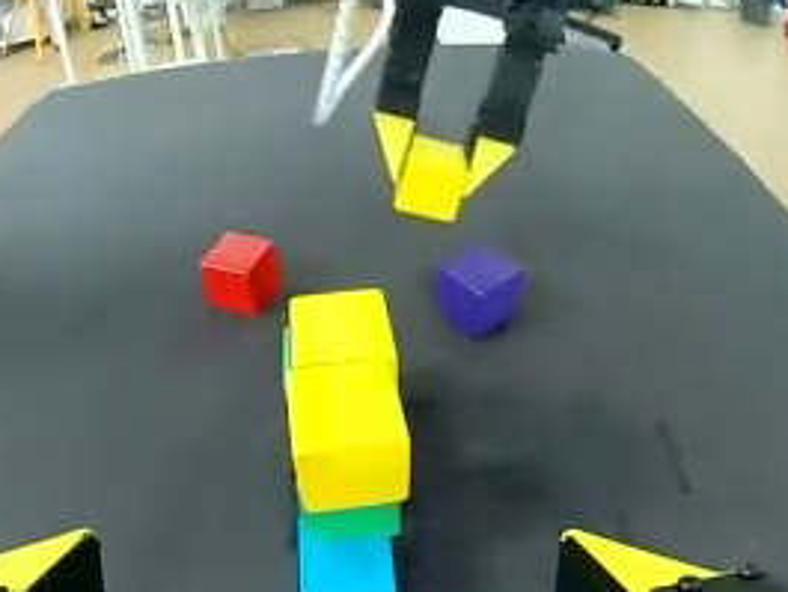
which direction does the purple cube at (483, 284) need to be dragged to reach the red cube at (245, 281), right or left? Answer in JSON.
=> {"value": "left"}
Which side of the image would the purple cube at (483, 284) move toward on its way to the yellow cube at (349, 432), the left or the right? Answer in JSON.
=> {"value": "left"}
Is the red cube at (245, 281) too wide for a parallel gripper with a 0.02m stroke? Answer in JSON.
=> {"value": true}
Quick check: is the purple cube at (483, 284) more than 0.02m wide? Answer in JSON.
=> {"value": true}
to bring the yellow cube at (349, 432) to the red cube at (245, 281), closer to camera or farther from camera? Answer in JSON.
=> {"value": "farther"}
